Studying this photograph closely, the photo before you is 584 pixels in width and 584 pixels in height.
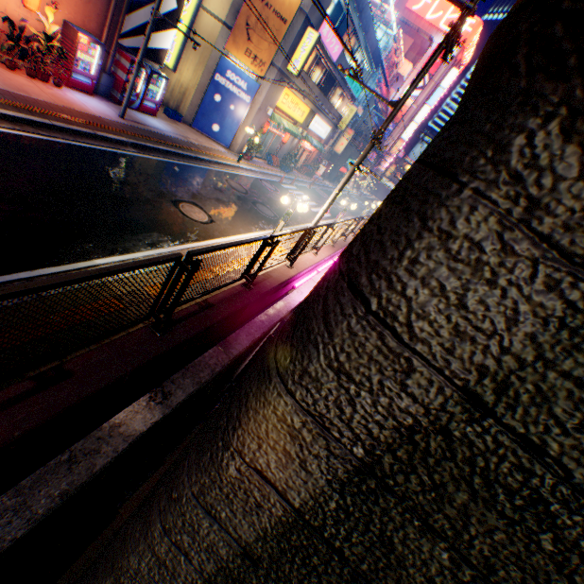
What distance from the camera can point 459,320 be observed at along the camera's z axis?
2.55ft

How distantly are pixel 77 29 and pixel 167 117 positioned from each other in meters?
6.56

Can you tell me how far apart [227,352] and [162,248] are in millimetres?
3864

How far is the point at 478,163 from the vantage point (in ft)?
2.31

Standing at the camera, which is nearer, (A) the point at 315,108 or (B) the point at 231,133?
(B) the point at 231,133

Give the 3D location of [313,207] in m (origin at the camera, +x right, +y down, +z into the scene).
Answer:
(1.67, -6.71, 23.95)

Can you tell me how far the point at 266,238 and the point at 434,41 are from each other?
6994cm

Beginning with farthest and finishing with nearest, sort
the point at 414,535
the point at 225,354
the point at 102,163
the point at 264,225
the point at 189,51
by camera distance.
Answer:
1. the point at 189,51
2. the point at 264,225
3. the point at 102,163
4. the point at 225,354
5. the point at 414,535

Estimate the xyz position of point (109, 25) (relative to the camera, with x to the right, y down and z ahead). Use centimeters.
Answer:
(-748, -1091, 1224)

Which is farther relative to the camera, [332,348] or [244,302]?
[244,302]

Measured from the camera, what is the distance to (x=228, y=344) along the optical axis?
19.9ft

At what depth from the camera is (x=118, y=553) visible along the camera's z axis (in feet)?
6.15

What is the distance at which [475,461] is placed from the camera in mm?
854

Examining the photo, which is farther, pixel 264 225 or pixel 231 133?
pixel 231 133

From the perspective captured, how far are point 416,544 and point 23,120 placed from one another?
12412 mm

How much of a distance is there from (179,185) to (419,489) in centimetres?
1283

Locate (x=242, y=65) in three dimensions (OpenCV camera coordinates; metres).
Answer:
(-2.97, -13.50, 17.92)

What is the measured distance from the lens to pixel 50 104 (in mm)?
10136

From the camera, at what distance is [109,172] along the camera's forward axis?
9420 millimetres

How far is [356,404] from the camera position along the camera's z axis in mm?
947

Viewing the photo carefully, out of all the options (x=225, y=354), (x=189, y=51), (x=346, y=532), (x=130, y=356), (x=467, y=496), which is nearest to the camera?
(x=467, y=496)

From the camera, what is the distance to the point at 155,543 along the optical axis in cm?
160

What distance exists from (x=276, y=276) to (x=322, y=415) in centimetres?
691
